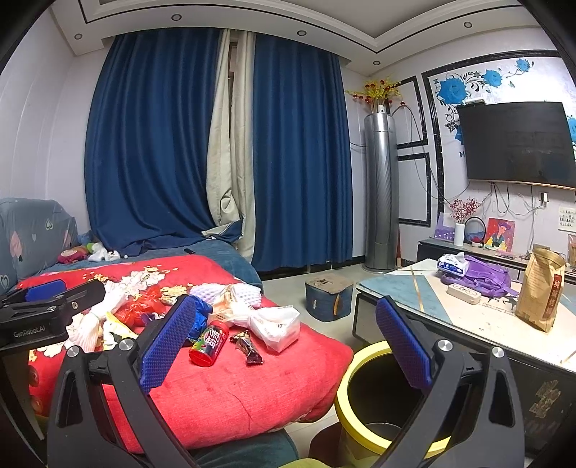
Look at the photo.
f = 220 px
(1) Next, the distance between the yellow bin at column 364, row 400 and the surface at column 251, row 220.
[a] 3.6 m
[b] 1.8 m
[c] 7.2 m
Solution: b
(2) Which is further into the scene, the surface at column 463, row 247 or the surface at column 386, row 374?
[a] the surface at column 386, row 374
[b] the surface at column 463, row 247
Solution: b
(3) distance from camera to the yellow bin at column 364, row 400?
[a] 0.4 m
[b] 0.7 m
Solution: a
(4) How far from the camera would you say the surface at column 345, row 312 is?
[a] 1.4 m
[b] 2.8 m
Solution: a
